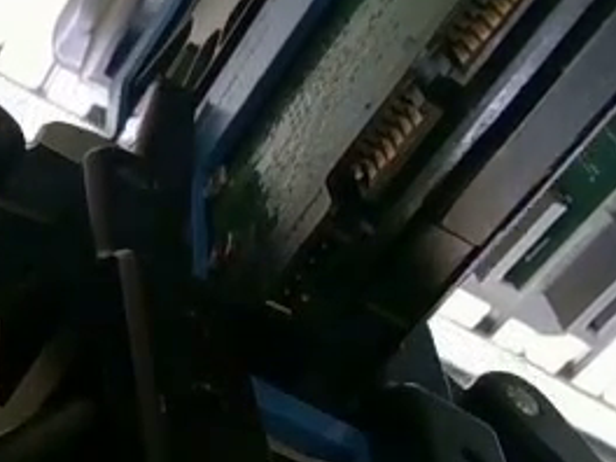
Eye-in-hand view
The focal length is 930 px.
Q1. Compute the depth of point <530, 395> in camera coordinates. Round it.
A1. 0.12 meters

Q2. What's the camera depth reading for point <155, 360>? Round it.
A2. 0.09 meters

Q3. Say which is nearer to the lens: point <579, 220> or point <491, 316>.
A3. point <579, 220>

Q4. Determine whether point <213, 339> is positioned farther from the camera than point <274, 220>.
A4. no

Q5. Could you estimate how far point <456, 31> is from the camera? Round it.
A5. 0.10 meters

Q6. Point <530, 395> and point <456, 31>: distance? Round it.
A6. 0.05 meters

